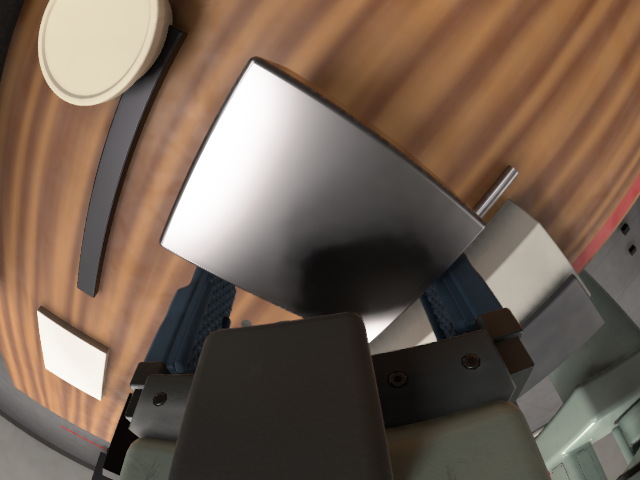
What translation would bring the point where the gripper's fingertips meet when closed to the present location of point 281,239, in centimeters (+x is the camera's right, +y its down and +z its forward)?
(-0.8, -0.8, -7.5)

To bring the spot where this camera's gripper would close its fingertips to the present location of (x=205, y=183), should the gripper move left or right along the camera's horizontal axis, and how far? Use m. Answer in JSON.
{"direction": "left", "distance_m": 0.027}

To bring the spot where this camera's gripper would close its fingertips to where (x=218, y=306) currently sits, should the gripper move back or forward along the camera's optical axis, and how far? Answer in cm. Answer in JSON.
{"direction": "back", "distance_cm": 1.9}

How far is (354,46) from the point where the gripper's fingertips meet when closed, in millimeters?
144

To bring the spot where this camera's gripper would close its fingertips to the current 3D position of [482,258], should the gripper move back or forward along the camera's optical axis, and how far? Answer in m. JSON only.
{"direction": "forward", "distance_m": 0.081}

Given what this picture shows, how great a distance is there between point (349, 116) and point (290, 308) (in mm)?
60

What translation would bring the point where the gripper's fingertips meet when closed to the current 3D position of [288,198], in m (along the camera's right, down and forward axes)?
(-0.005, -0.019, -0.081)

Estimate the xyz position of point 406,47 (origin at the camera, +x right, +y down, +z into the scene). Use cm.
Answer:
(6.0, -13.4, 18.1)

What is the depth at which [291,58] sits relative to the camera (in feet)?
0.606

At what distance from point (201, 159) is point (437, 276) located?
0.249 ft

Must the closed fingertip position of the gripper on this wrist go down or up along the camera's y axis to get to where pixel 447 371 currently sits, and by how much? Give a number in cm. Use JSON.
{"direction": "down", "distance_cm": 2.2}

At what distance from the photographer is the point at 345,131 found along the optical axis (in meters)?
0.069

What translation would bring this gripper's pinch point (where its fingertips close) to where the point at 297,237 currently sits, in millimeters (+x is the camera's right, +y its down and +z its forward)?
(-4, -9, -75)

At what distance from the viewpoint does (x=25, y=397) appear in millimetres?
2020

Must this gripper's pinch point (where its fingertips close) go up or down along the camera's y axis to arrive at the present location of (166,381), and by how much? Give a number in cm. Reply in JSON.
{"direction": "down", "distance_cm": 3.1}

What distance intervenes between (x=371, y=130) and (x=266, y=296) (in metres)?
0.057

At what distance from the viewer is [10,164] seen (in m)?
0.199

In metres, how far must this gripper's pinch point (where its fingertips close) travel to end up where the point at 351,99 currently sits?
0.117

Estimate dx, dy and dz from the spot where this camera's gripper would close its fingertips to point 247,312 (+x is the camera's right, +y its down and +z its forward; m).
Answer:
(-0.070, 0.064, 0.138)

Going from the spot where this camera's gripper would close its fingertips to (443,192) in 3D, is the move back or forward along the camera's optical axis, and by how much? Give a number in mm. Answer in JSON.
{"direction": "back", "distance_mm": 81}
